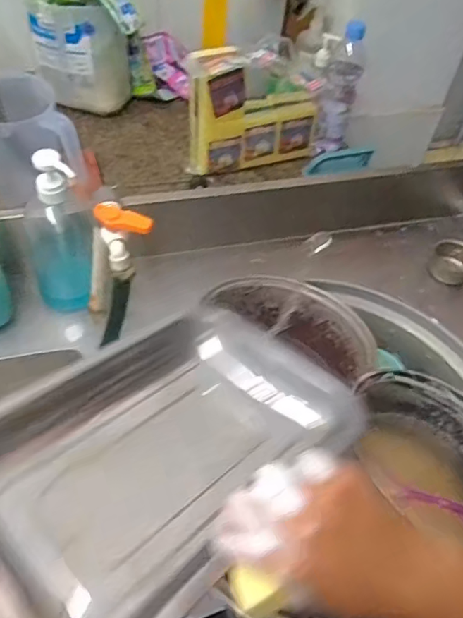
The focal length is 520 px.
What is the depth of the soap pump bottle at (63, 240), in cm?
70.2
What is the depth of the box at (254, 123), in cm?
94.4
